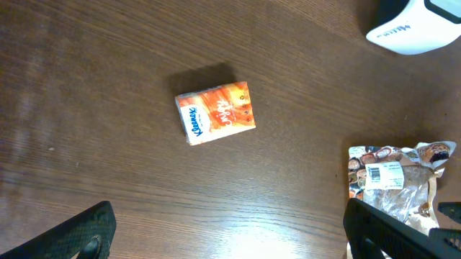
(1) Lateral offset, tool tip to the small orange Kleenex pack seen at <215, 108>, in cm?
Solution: 1.6 centimetres left.
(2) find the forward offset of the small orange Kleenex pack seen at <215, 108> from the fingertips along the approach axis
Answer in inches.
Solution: 6.1 inches.
